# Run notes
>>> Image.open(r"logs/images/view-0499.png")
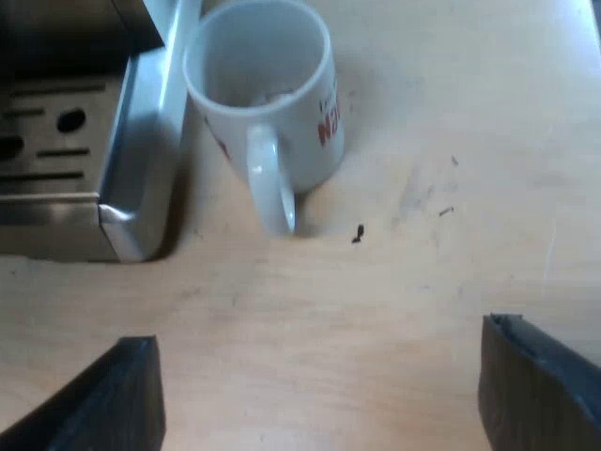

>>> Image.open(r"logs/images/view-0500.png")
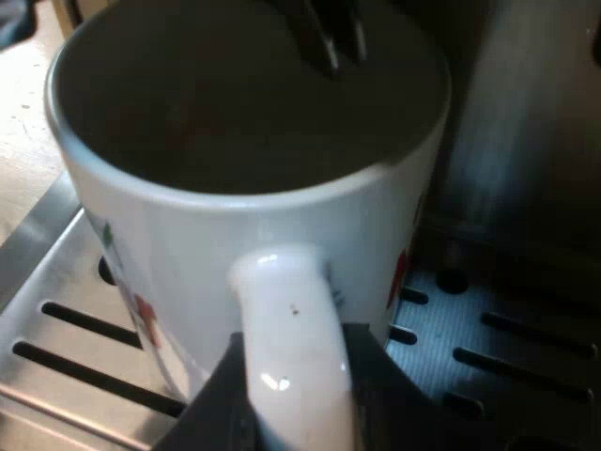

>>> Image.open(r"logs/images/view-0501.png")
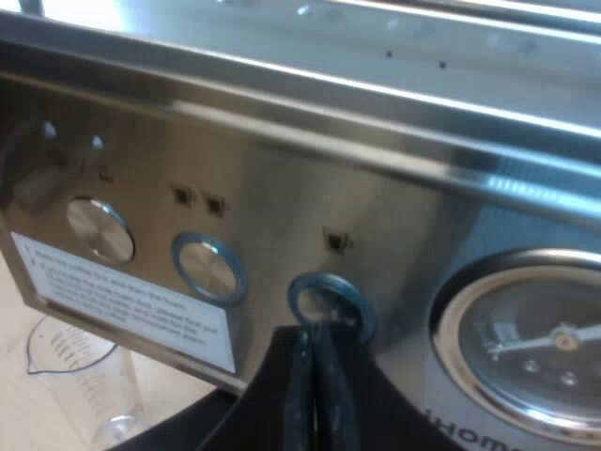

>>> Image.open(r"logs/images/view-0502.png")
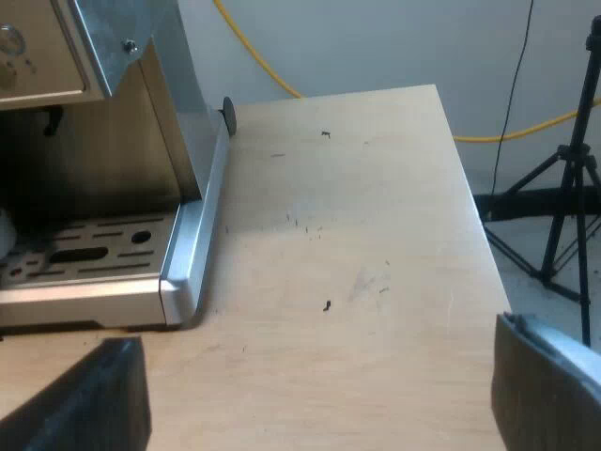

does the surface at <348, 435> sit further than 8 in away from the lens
yes
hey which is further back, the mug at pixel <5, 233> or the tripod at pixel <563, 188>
the tripod
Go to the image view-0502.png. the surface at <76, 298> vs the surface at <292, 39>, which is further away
the surface at <292, 39>
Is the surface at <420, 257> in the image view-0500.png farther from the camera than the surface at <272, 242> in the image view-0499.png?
no
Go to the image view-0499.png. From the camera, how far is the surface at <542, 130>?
14.7 in
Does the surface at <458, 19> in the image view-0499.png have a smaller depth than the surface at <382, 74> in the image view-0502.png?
yes
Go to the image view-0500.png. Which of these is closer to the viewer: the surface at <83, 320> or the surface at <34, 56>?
the surface at <83, 320>
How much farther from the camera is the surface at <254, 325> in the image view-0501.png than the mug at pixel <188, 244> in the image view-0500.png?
1.3 in
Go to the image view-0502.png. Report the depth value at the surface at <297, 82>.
51.6 in
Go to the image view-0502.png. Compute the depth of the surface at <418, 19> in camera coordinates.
47.9 in
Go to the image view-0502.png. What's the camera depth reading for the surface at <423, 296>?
21.0 in
